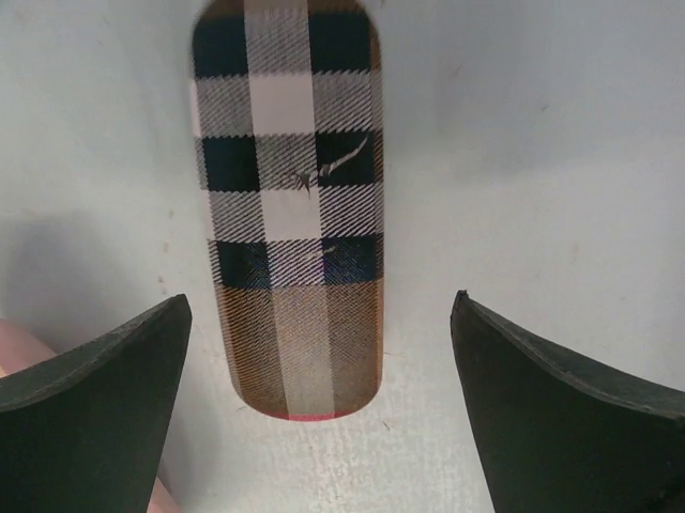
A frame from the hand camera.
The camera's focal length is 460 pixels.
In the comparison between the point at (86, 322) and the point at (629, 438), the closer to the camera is the point at (629, 438).
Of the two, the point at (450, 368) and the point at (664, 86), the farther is the point at (450, 368).
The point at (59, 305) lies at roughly 200 mm from the camera.
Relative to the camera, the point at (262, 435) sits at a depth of 227 mm.
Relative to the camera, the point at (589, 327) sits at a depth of 210 mm.
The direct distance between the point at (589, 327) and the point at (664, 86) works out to 102 mm.
